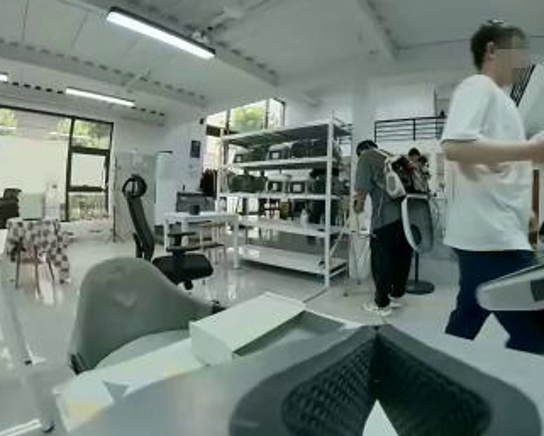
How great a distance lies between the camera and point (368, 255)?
2.938m

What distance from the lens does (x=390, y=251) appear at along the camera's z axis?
203.2 centimetres

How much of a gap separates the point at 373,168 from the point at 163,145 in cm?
578.1

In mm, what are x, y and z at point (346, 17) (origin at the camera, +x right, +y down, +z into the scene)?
(646, -2188, 2269)

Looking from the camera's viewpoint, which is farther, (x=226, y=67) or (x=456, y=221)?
(x=226, y=67)

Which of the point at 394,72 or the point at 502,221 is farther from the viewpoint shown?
the point at 394,72

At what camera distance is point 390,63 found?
2.701 metres

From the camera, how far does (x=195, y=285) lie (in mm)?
3036

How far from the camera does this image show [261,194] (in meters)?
3.524

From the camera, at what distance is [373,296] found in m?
2.462

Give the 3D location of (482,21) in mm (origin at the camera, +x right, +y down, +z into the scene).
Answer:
(1992, -2117, 1608)

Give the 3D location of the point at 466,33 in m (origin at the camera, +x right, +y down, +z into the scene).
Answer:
(2.004, -2.141, 1.881)

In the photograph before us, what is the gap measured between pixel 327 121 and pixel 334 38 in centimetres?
111.7

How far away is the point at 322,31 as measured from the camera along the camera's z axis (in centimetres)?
260.7

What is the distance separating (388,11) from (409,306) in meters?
3.063

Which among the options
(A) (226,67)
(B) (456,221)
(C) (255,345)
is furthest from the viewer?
(A) (226,67)

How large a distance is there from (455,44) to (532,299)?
345.1 centimetres

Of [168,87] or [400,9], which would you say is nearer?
[400,9]

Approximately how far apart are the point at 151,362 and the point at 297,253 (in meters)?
3.320

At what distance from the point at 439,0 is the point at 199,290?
385.8 centimetres

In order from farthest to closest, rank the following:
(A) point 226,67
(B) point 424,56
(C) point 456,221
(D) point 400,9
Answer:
(A) point 226,67, (B) point 424,56, (D) point 400,9, (C) point 456,221

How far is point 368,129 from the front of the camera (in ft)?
9.838

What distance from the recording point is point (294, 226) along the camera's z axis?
3207 millimetres
